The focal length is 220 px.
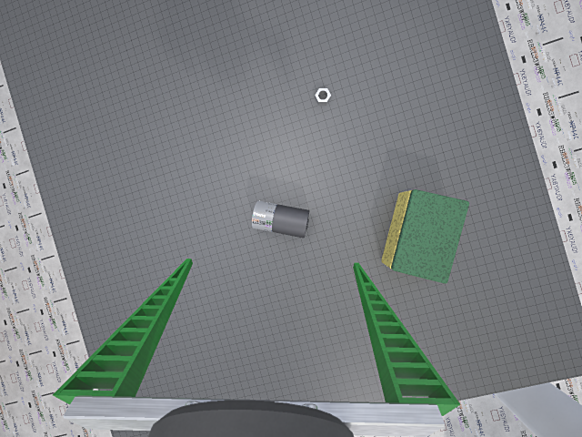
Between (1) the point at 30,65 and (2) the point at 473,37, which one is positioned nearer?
(2) the point at 473,37

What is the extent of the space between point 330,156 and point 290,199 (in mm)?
71

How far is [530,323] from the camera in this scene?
0.255 m

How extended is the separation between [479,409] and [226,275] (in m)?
1.234

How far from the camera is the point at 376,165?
0.265 meters

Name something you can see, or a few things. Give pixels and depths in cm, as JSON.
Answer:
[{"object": "battery", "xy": [280, 218], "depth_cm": 24.4}, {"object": "sponge", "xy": [425, 235], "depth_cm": 22.5}, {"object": "nut", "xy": [322, 92], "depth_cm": 26.4}]

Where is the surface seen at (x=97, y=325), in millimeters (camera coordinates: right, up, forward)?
(-262, -145, 304)

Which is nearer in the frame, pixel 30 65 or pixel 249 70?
pixel 249 70

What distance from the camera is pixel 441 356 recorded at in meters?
0.265

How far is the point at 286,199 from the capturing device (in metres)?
0.276

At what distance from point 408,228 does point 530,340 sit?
20.3 cm

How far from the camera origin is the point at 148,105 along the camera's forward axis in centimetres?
28.9

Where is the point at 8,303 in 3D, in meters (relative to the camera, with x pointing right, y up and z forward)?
(-1.346, -0.405, 1.067)

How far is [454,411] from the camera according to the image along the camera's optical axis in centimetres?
89.8

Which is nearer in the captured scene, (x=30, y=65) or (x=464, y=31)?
(x=464, y=31)

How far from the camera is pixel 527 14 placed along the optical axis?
0.834m

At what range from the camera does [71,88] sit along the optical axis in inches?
11.71

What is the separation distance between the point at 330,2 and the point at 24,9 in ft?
1.336
